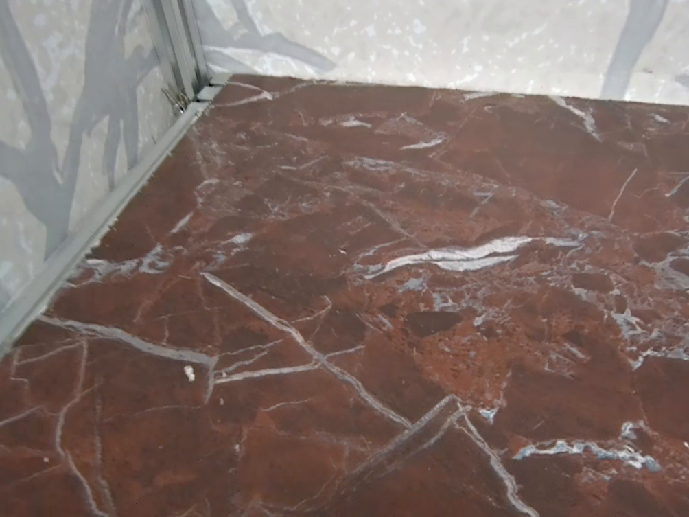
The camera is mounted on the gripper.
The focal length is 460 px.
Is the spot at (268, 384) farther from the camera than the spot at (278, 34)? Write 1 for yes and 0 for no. 0
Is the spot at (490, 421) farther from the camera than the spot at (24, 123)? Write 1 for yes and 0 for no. 0
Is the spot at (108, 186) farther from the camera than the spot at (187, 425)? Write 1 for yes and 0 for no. 1
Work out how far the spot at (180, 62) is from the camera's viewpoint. 17.7 in
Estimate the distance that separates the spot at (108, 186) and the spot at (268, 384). 11.1 in
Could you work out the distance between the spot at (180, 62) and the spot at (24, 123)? 6.7 in
